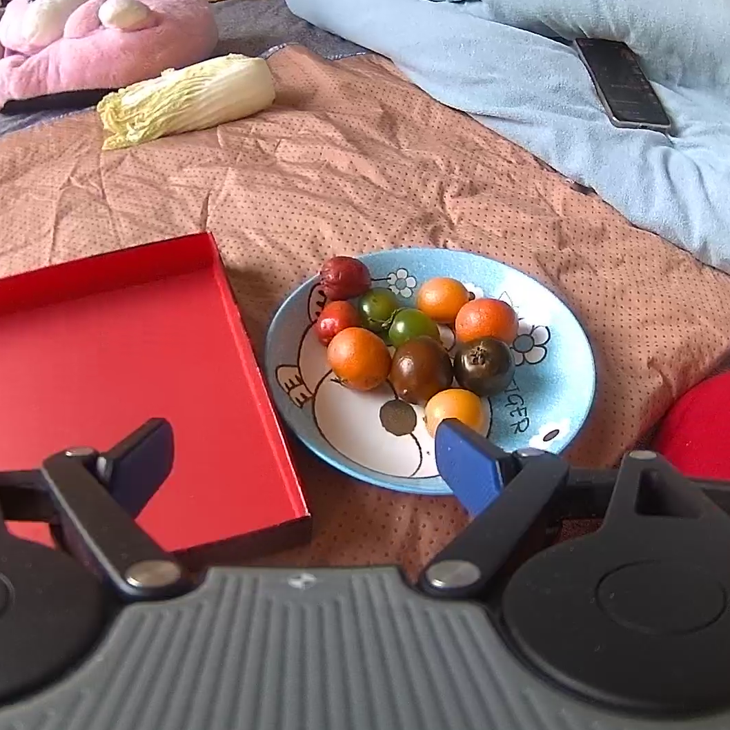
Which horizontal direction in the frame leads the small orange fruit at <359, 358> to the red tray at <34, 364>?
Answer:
left
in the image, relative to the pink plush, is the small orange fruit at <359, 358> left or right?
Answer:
right
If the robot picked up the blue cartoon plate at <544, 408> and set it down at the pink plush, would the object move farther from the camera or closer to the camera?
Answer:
farther
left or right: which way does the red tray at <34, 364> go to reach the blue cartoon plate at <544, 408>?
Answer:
right
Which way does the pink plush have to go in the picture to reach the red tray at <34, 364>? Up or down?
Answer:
down
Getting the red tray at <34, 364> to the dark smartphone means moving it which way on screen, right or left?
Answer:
right
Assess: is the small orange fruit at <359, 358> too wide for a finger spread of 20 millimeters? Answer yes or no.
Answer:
yes
